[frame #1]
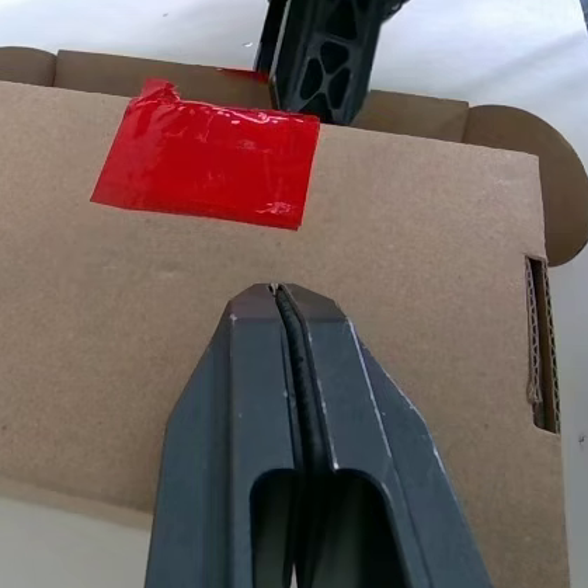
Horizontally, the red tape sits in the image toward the left.
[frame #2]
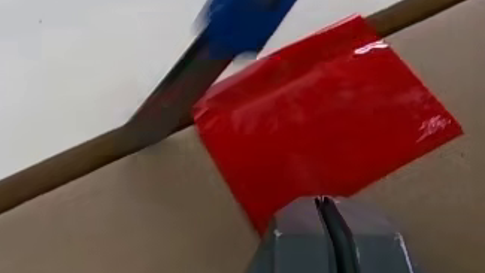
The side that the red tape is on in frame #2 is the right.
